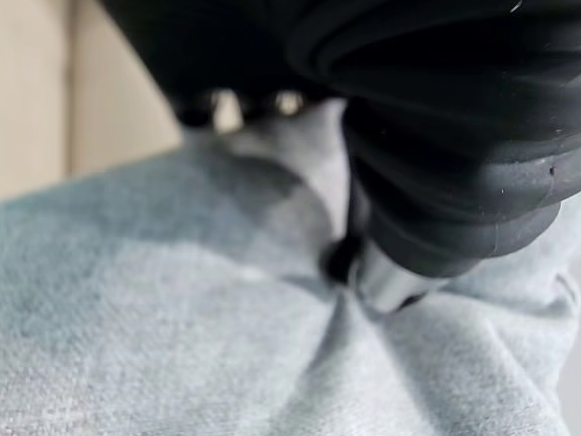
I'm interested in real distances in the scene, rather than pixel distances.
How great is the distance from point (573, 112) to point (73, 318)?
3.91 inches

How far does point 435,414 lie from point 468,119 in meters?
0.070

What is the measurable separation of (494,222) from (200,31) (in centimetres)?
7.6

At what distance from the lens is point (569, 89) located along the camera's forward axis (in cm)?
4.7

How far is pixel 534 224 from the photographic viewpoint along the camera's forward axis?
62 mm

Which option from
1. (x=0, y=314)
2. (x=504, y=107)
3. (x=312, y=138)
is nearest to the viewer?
(x=504, y=107)

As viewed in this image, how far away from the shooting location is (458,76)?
50mm

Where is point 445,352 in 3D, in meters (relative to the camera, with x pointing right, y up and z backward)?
(0.043, -0.037, -0.083)

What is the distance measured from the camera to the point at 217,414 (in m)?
0.061

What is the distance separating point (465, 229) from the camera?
0.195 ft

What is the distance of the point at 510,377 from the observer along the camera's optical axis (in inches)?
2.98

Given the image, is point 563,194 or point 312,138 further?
point 312,138

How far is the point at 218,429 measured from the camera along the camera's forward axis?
0.196ft

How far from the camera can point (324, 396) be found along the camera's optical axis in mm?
69

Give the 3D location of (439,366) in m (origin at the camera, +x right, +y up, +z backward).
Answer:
(0.040, -0.040, -0.082)

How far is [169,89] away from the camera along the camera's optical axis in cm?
9.7

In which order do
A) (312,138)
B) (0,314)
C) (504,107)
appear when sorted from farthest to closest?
(312,138) > (0,314) > (504,107)

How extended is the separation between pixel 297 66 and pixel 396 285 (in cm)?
5.7

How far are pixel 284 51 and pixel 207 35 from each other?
19mm

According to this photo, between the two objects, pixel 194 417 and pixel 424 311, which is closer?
pixel 194 417

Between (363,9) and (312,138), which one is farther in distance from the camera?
(312,138)

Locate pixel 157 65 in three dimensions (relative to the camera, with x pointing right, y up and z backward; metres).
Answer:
(-0.035, 0.040, -0.090)

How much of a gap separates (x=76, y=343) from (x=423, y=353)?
84 millimetres
